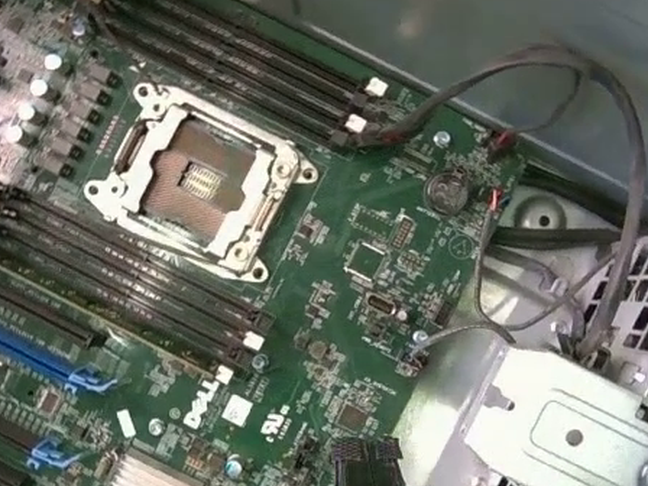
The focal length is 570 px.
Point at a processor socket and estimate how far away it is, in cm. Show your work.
Pixel: (200, 181)
Endpoints: (123, 143), (272, 219)
Apparent size = sqrt((272 - 123)^2 + (219 - 143)^2) = 167 px
Actual size: about 8.4 cm
Depth = focal length * actual size / apparent size = 570 * 8.4 / 167 = 28.7 cm
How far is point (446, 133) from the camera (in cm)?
28.9
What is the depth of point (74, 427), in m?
0.29
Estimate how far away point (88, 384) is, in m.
0.28
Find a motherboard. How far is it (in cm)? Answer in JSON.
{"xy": [158, 290], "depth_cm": 28.5}
